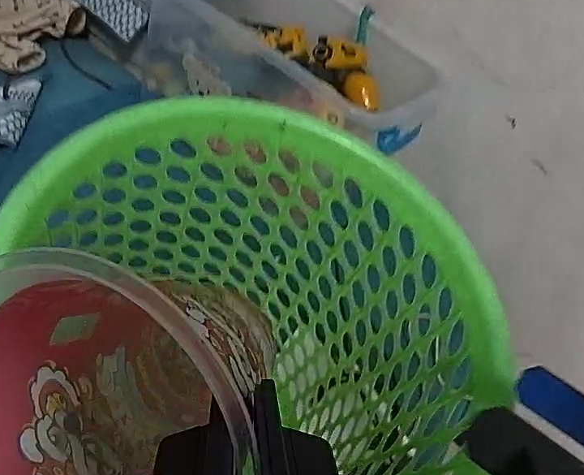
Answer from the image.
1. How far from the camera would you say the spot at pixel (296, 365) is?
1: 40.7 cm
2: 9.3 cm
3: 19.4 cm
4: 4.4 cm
1
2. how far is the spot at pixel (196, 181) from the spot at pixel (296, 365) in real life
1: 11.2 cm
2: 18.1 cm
2
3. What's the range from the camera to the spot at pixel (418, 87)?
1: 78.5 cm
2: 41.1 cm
1
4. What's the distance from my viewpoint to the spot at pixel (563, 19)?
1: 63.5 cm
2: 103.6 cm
1
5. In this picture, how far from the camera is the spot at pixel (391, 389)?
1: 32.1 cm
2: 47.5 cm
1
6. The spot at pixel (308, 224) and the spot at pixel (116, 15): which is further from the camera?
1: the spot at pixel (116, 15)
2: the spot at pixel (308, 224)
1
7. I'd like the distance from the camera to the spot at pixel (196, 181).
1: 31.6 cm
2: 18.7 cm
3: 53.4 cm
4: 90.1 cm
1
